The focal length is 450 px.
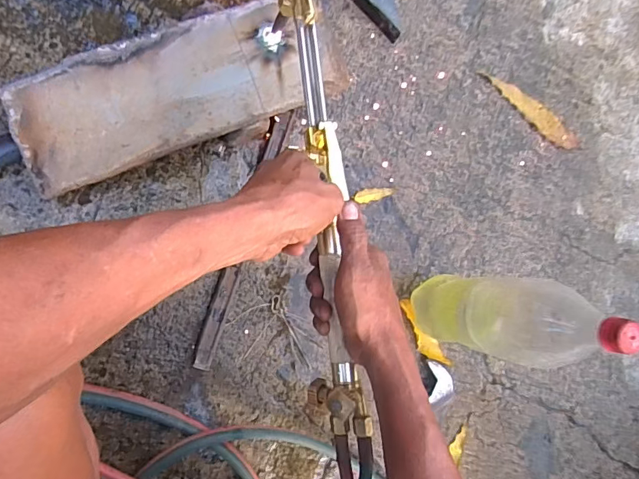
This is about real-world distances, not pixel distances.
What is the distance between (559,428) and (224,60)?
0.719 metres

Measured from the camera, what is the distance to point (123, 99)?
1.649ft

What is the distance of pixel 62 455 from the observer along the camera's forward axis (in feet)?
0.806

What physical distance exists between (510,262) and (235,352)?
433mm

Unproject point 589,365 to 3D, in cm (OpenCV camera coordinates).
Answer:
(42.2, 20.0, 74.0)

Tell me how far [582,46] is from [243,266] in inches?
24.75

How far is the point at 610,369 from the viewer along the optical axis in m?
0.751

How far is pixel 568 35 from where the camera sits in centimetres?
74.8

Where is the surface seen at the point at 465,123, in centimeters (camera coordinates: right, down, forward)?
(21.3, -17.0, 69.7)

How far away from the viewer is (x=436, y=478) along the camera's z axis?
322mm

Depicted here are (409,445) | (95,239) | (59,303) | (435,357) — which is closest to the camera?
(59,303)

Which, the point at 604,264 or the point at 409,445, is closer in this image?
the point at 409,445

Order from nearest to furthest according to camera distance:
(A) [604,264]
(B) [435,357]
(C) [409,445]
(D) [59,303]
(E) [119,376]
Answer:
1. (D) [59,303]
2. (C) [409,445]
3. (E) [119,376]
4. (B) [435,357]
5. (A) [604,264]

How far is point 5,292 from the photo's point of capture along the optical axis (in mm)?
191

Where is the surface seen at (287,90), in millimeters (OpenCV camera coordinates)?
(-40, -176, 547)

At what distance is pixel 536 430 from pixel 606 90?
0.542m

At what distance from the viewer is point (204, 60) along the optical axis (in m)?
0.524

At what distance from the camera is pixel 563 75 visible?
0.746 meters

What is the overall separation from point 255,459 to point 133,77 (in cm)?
49.4

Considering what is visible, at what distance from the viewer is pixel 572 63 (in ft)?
2.463

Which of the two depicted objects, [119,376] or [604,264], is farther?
[604,264]

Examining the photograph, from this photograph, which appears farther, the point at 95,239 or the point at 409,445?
the point at 409,445

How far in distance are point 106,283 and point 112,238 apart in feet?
0.085
